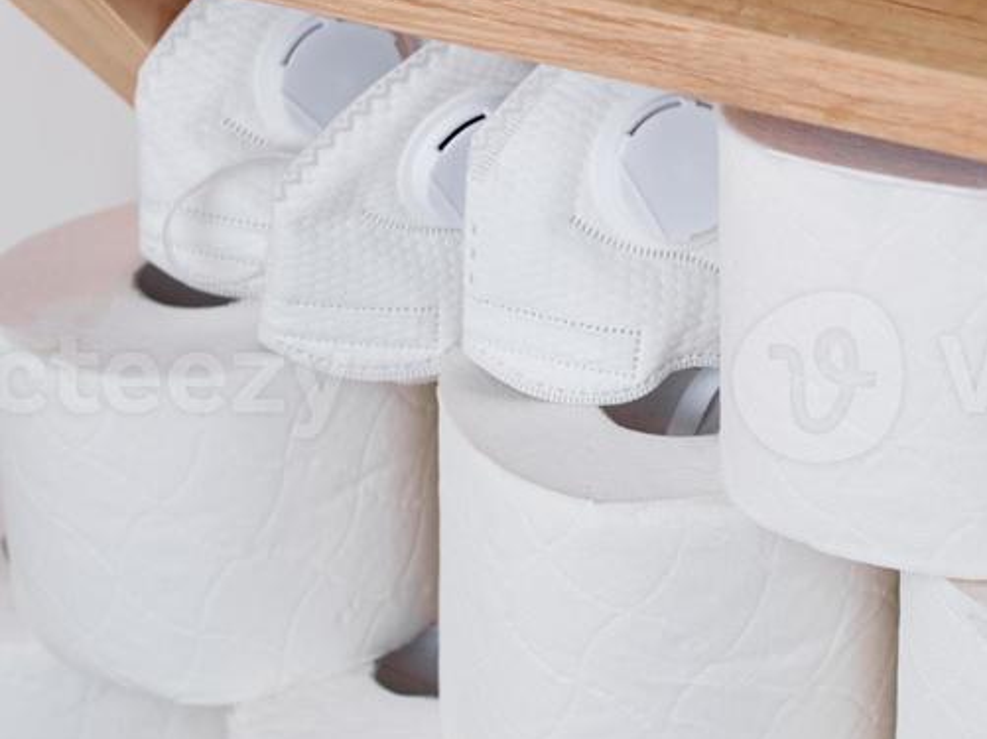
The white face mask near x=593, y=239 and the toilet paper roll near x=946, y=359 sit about 118mm from each other.
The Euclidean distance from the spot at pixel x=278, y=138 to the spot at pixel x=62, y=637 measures 162mm.
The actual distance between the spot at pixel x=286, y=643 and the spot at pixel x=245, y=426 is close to 75mm.
